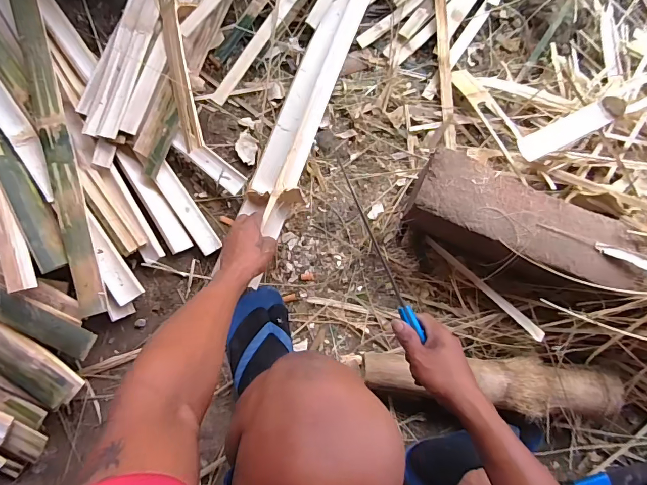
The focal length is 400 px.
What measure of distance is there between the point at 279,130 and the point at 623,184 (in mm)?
572

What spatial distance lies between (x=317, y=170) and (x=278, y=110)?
0.433ft

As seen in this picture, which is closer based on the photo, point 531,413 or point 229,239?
point 229,239

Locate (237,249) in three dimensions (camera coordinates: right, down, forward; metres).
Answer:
(-0.121, 0.010, 0.557)

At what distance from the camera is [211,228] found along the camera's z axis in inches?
26.64

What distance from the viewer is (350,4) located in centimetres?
74.9

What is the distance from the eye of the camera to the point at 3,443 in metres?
0.549

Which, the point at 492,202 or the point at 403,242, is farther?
the point at 403,242

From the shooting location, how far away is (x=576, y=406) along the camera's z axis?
0.679 metres

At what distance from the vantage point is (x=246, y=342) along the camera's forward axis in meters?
0.661

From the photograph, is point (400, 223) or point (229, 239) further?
point (400, 223)

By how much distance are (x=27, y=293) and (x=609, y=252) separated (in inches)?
34.65

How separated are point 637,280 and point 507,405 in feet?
0.903

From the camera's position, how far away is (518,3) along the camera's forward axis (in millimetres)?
847

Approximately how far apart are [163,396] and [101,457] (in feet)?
0.224

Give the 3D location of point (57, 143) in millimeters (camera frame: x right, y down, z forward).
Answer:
(-412, -153, 604)

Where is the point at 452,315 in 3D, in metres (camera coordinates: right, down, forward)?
(0.232, 0.132, 0.731)

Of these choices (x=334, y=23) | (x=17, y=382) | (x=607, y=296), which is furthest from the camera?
(x=334, y=23)

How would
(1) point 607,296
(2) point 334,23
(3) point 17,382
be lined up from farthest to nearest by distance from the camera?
(2) point 334,23 → (1) point 607,296 → (3) point 17,382

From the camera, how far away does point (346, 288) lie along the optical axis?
0.730 meters

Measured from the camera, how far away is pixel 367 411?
0.875 ft

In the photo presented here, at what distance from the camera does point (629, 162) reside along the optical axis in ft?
2.225

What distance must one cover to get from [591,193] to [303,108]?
501mm
